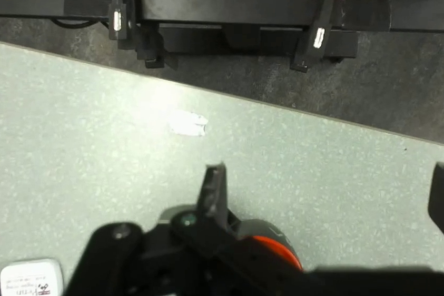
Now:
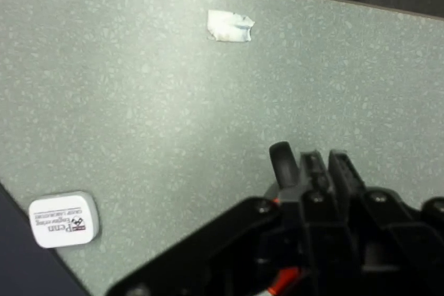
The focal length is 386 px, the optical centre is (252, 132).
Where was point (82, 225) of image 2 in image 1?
[47, 290]
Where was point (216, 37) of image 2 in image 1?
[175, 131]
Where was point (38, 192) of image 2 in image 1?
[10, 258]
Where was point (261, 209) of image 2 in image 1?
on the gripper
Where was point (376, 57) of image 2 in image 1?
[306, 153]
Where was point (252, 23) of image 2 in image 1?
[206, 121]
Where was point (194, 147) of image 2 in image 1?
[153, 222]
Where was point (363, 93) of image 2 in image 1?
[295, 182]
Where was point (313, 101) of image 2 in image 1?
[255, 187]
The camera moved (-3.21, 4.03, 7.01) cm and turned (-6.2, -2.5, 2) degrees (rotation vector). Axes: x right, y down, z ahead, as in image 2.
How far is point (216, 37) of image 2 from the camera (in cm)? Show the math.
Same point in image 1: (175, 131)
Lens distortion: small
Corrected for the turn = (175, 131) rotated by (6.2, 2.5, -2) degrees = (191, 92)
Shift in y = 92 - 37 = 55 px
Pixels from centre = 92 - 132 = -40 px
Depth = (focal length × move down - pixels from centre × move ahead) / shift = (386 × 4.03 - (-40) × 7.01) / 55 = (1555.58 - (-280.4)) / 55 = 1835.98 / 55 = 33.4 cm
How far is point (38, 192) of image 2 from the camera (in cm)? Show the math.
Same point in image 1: (10, 258)
Lens distortion: small
Corrected for the turn = (10, 258) rotated by (6.2, 2.5, -2) degrees = (43, 218)
Shift in y = 218 - 192 = 26 px
Pixels from centre = 218 - 132 = 86 px
Depth = (focal length × move down - pixels from centre × move ahead) / shift = (386 × 4.03 - 86 × 7.01) / 26 = (1555.58 - 602.86) / 26 = 952.72 / 26 = 36.6 cm
